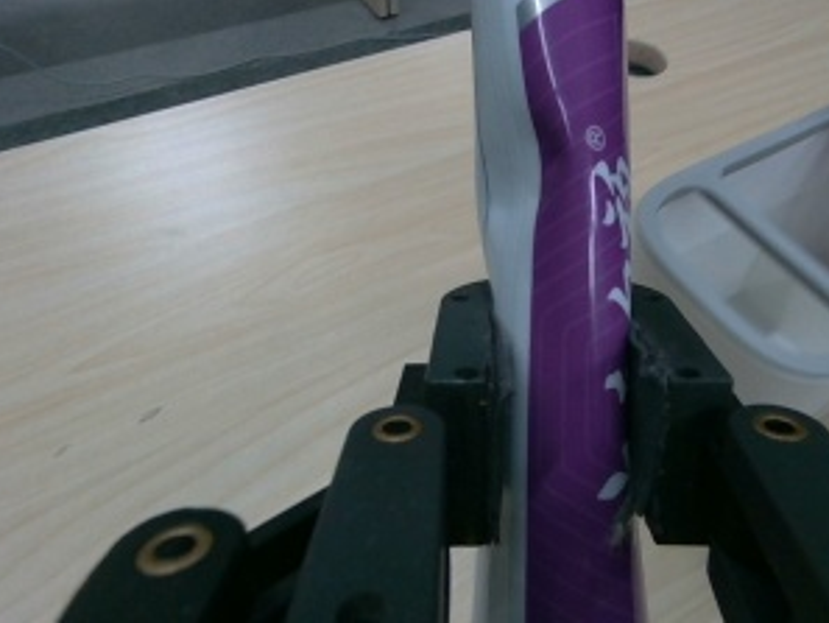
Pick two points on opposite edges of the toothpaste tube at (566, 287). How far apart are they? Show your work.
Real span ≈ 2.1 cm
Edges: (492, 288), (629, 287)
Span in pixels = sqrt((629 - 492)^2 + (288 - 287)^2) = 137 px
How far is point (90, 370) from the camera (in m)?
0.257
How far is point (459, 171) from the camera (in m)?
0.351
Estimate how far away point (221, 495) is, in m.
0.229
